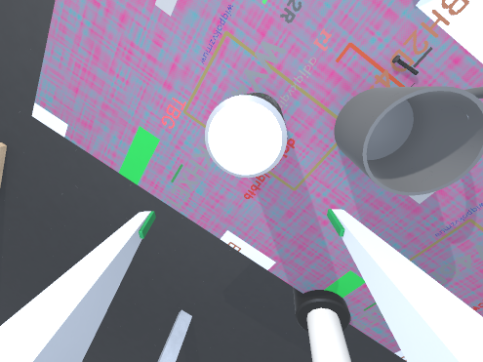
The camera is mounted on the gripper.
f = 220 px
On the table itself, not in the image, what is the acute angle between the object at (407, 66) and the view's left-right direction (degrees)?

31°.

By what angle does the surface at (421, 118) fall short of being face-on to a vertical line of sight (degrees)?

90°.

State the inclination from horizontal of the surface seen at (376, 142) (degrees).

0°.

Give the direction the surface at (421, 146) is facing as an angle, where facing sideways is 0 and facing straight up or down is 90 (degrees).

0°.

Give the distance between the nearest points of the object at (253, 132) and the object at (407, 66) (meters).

0.12 metres.

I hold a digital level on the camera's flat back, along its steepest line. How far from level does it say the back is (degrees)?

24°.

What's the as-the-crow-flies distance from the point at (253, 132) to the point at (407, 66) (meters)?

0.20 metres.

